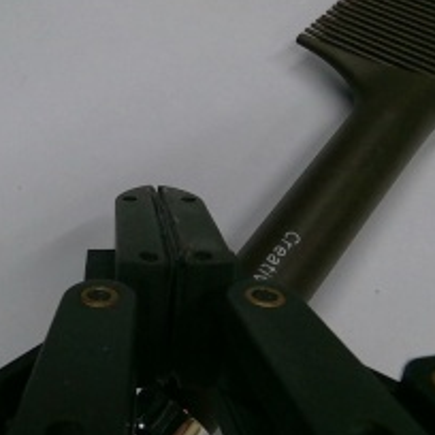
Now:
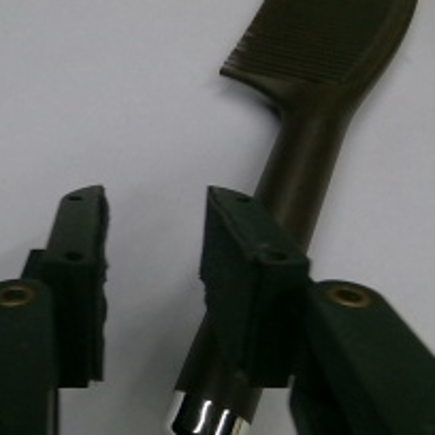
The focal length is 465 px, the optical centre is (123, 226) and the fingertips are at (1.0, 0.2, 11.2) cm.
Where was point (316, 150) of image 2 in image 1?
[379, 150]
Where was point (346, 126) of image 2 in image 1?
[433, 126]
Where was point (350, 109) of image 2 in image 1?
out of view
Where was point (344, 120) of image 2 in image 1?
[431, 119]
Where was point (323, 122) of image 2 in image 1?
[398, 120]
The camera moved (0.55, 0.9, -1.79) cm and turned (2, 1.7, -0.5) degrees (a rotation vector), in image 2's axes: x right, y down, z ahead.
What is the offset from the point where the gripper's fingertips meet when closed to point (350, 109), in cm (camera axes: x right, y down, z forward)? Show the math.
Same point in image 1: out of view, so can't triangulate
Depth by eye ≈ 14.5 cm
Right of the camera = (x - centre x) * depth / focal length = (350 - 123) * 14.5 / 465 = 7.1 cm
Down from the camera = (y - centre y) * depth / focal length = (109 - 226) * 14.5 / 465 = -3.6 cm
Offset = (right, down, depth) - fingertips = (7.1, -3.6, 14.5) - (1.0, 0.2, 11.2) = (6.1, -3.8, 3.3) cm
Would the fingertips close on that exact spot? no
